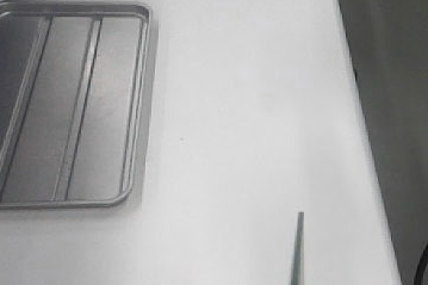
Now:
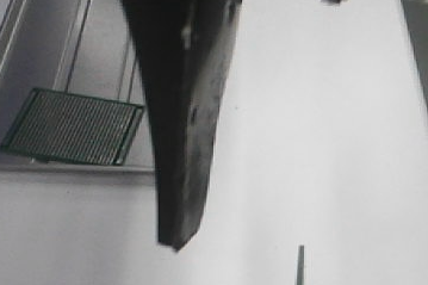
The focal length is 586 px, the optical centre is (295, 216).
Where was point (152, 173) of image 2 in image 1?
[102, 205]
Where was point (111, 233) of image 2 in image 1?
[59, 263]
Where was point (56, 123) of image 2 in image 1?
[10, 163]
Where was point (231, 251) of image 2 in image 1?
[174, 273]
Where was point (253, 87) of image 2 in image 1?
[199, 118]
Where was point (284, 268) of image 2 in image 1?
out of view
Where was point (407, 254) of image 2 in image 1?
[343, 267]
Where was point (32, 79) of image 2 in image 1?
out of view
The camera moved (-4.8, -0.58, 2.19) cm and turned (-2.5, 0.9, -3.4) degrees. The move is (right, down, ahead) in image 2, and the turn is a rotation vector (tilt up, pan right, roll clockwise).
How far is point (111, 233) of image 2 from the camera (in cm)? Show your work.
In image 1: (59, 263)
Lens distortion: small
Corrected for the turn = (59, 263) rotated by (2.5, -0.9, 3.4) degrees = (47, 223)
Parallax in x = 47 - 111 = -64 px
Pixels from centre = 47 - 295 = -248 px
Depth = (focal length · move right - pixels from centre · move ahead) / parallax = (586 · (-4.8) - (-248) · 2.19) / (-64) = (-2812.8 - (-543.12)) / (-64) = -2269.68 / (-64) = 35.5 cm
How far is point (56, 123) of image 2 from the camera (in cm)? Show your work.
In image 1: (10, 163)
Lens distortion: small
Corrected for the turn = (10, 163) rotated by (2.5, -0.9, 3.4) degrees = (1, 119)
Parallax in x = 1 - 56 = -55 px
Pixels from centre = 1 - 295 = -294 px
Depth = (focal length · move right - pixels from centre · move ahead) / parallax = (586 · (-4.8) - (-294) · 2.19) / (-55) = (-2812.8 - (-643.86)) / (-55) = -2168.94 / (-55) = 39.4 cm
